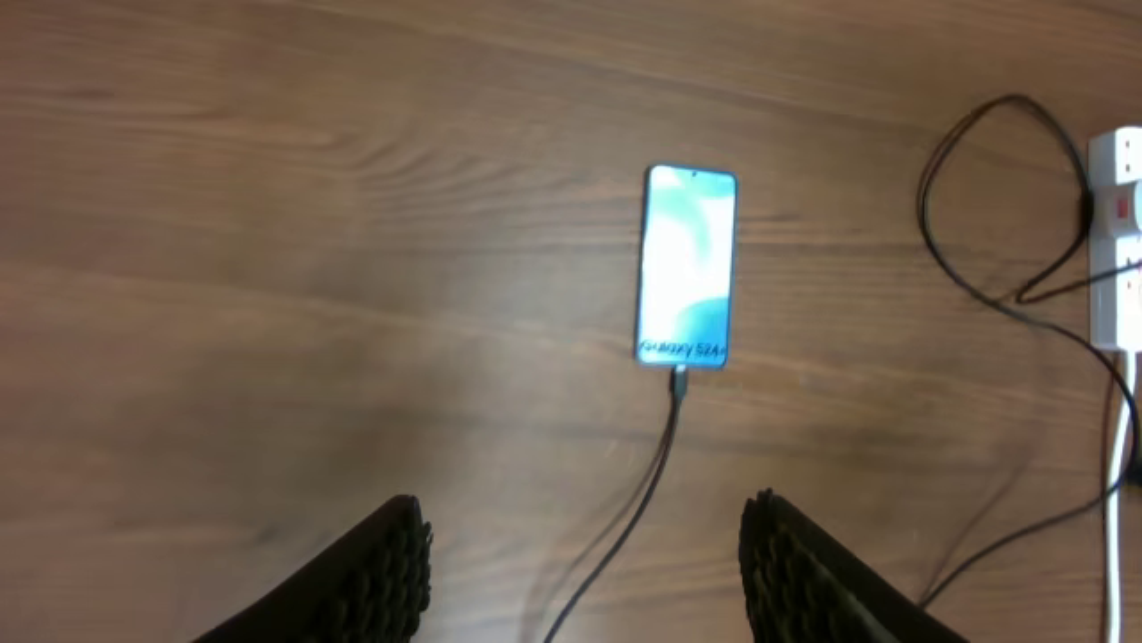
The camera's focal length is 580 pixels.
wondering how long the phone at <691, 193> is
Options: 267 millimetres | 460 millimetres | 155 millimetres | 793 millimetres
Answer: 155 millimetres
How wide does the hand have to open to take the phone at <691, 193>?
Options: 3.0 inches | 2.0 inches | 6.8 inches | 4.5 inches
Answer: 3.0 inches
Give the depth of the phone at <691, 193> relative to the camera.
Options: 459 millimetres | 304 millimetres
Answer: 459 millimetres
